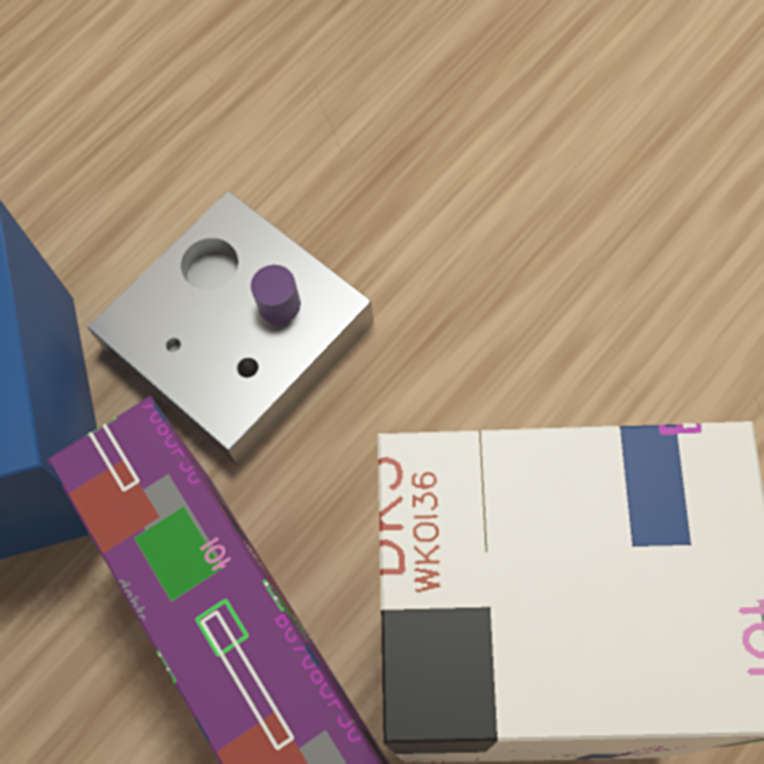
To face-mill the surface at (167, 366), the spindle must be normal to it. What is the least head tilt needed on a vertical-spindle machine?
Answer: Approximately 0°.
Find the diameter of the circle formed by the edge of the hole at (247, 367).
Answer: Approximately 0.9cm.
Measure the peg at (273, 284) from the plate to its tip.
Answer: Approximately 1.8cm.
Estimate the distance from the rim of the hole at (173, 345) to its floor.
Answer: Approximately 0.7cm.
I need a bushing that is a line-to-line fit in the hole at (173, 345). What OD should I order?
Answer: Approximately 0.6cm.
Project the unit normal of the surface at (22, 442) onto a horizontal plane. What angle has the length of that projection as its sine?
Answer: Approximately 0°.
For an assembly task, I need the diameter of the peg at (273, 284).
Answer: Approximately 1.8cm.
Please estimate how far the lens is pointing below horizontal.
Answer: Approximately 69°.
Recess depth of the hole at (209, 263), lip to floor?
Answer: Approximately 1.2cm.
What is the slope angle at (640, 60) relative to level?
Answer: Approximately 0°.
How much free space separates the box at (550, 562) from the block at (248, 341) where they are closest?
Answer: Approximately 7.7cm.
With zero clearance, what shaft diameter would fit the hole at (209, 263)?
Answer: Approximately 2.5cm.
